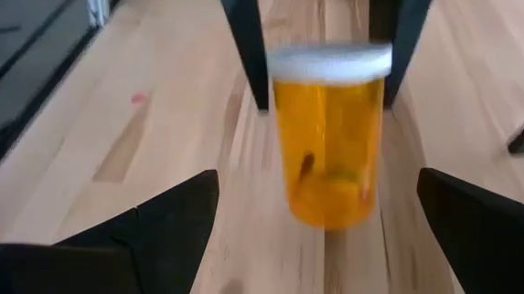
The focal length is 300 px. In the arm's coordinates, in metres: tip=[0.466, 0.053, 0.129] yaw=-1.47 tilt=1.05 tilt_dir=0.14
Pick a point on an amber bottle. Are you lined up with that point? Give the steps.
Amber bottle: at (329, 134)
Spot straight below the gripper: (323, 217)
Gap right in the picture ~ 0.003 m
Gap up in the picture ~ 0.021 m
Picture right, in the arm's axes = (cos(yaw), sin(yaw)) = (cos(-1.47), sin(-1.47)) = (0.101, -0.995)
Picture up, in the arm's axes = (-sin(yaw), cos(yaw)) = (0.995, 0.101)
Move = gap right * picture right + gap up * picture up = 0.003 * (0.101, -0.995) + 0.021 * (0.995, 0.101) = (0.021, -0.001) m
New position = tip + move = (0.466, 0.053) + (0.021, -0.001) = (0.487, 0.052) m
Distance to move = sqrt(0.021**2 + (-0.001)**2) = 0.021 m
Lined up (within 0.02 m)? 0.021 >= 0.02, so no
